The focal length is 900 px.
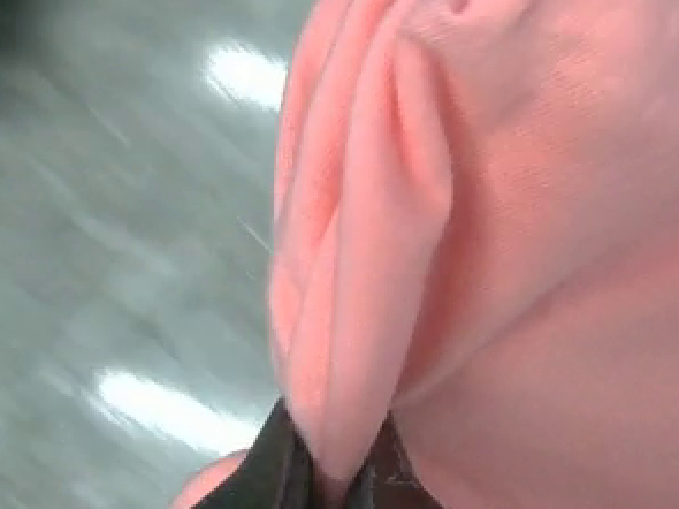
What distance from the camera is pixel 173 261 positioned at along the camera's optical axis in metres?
0.22

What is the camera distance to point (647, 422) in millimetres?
169

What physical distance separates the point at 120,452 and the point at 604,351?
12.7cm

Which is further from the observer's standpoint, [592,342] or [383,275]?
[592,342]

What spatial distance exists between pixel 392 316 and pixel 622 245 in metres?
0.06

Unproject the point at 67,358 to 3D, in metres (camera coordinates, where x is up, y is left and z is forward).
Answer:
(-0.027, 0.069, 0.231)

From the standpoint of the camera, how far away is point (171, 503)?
0.737 feet

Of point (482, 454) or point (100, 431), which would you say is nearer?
point (482, 454)

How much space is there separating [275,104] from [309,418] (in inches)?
4.42

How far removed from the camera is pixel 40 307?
0.760ft

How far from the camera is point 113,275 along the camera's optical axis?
0.23m

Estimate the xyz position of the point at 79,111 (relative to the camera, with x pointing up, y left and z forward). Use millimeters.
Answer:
(35, 64, 227)

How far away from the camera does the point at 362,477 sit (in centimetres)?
10.7

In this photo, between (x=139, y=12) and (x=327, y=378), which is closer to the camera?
(x=327, y=378)

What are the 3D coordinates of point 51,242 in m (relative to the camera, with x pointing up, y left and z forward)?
(0.003, 0.072, 0.230)

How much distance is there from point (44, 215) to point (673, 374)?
6.08 inches

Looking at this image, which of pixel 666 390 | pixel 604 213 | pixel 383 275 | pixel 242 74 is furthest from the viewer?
pixel 242 74

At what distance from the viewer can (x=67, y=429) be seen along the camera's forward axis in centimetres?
23.2

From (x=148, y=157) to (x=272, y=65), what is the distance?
3.8cm

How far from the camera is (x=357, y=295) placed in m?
0.12

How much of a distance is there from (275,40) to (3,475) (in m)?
0.13

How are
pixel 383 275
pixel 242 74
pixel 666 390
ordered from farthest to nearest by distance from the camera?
pixel 242 74, pixel 666 390, pixel 383 275

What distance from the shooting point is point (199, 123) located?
0.725 feet
